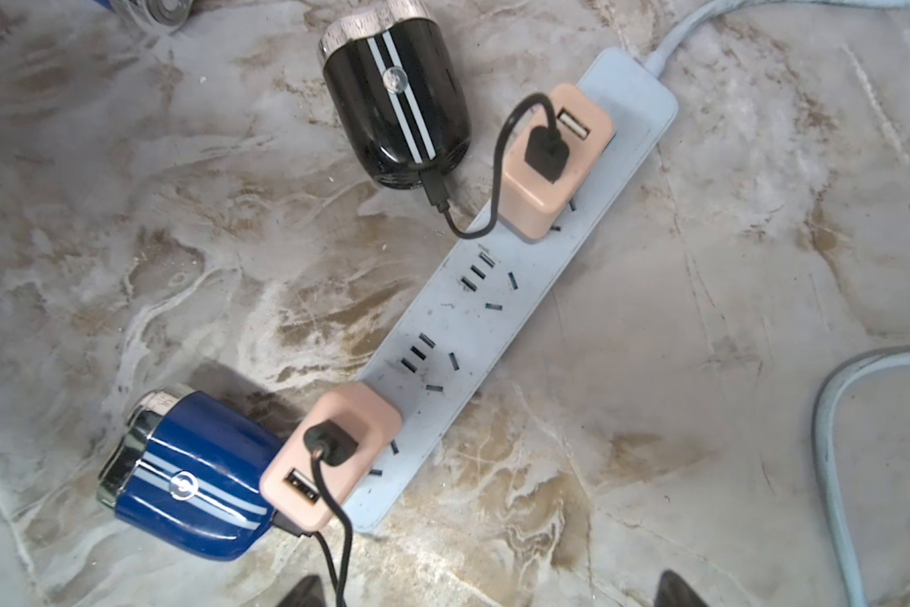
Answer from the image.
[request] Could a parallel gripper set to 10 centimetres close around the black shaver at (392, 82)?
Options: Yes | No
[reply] Yes
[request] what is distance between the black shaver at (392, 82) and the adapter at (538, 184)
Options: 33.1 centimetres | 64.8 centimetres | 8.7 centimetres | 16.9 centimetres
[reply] 8.7 centimetres
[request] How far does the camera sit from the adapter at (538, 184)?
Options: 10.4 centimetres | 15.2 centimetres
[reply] 15.2 centimetres
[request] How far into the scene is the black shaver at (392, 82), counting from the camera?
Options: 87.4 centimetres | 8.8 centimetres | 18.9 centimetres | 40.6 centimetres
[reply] 18.9 centimetres
